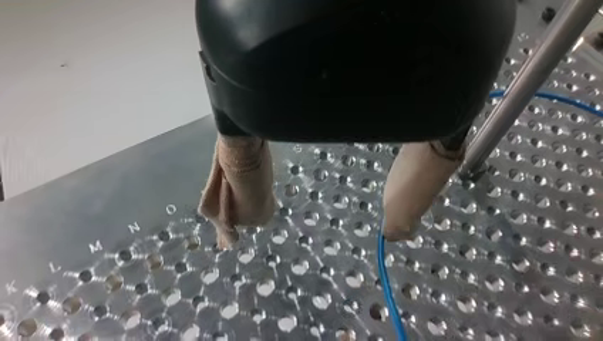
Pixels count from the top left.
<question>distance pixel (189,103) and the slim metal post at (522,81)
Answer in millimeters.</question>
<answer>approx 187 mm</answer>
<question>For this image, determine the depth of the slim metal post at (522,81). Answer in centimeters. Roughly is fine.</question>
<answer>Somewhere near 20 cm.</answer>
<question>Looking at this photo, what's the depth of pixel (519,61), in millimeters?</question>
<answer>311 mm from the camera.</answer>
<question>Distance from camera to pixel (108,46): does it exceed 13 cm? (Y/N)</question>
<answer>Y</answer>
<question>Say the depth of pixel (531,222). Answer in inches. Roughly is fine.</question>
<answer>Its depth is about 10 in.</answer>
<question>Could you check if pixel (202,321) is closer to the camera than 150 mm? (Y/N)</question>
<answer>N</answer>
